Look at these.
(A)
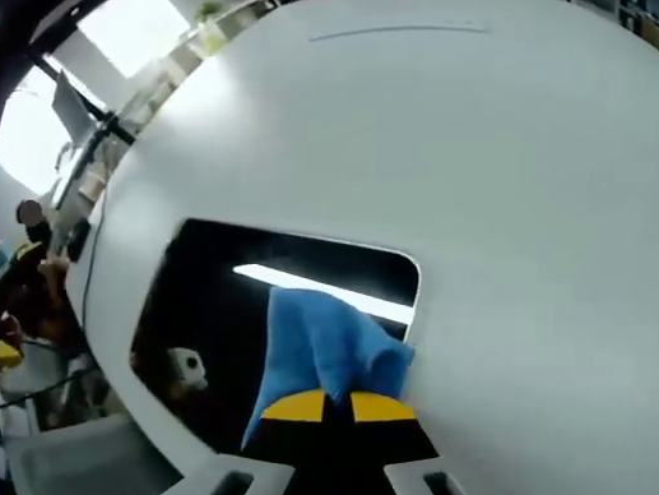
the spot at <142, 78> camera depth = 268.4 cm
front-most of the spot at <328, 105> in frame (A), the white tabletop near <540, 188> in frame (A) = the white tabletop near <540, 188> in frame (A)
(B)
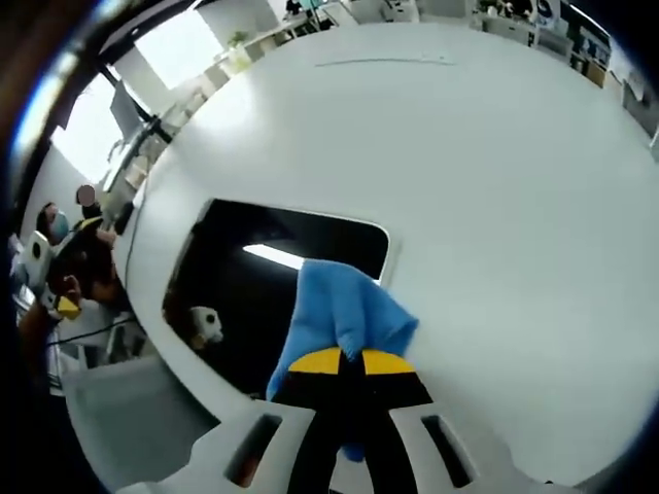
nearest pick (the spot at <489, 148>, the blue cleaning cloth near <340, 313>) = the blue cleaning cloth near <340, 313>
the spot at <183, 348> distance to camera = 17.0 cm
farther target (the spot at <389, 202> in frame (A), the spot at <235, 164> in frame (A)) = the spot at <235, 164> in frame (A)
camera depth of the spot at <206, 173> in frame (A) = 27.1 cm
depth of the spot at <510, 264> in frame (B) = 12.3 cm
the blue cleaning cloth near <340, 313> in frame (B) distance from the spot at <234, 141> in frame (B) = 31.8 cm
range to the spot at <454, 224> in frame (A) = 14.8 cm
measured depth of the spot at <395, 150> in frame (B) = 18.7 cm
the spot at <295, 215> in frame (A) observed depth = 19.3 cm
